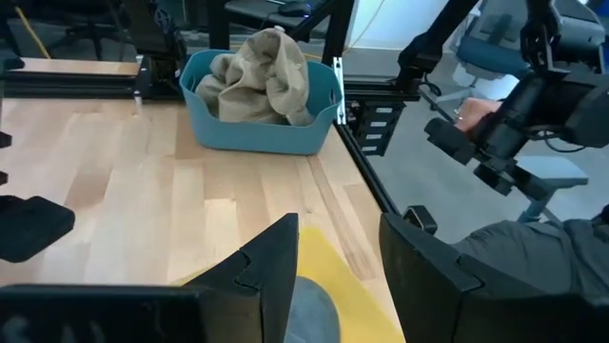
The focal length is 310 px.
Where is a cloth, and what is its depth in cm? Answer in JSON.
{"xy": [252, 90], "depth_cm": 51.2}
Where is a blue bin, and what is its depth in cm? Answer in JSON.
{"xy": [248, 136], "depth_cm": 54.0}
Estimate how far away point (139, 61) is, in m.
0.75
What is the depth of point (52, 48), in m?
2.55
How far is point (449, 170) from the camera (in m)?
2.11
